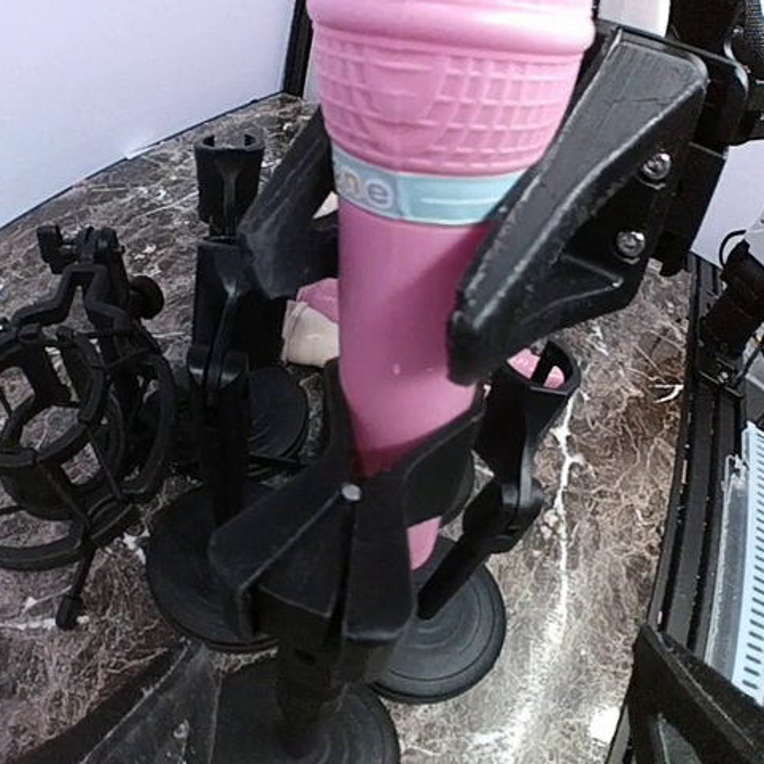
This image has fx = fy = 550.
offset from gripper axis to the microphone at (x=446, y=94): 2 mm right, 95 mm up
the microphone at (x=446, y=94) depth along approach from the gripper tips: 14 mm
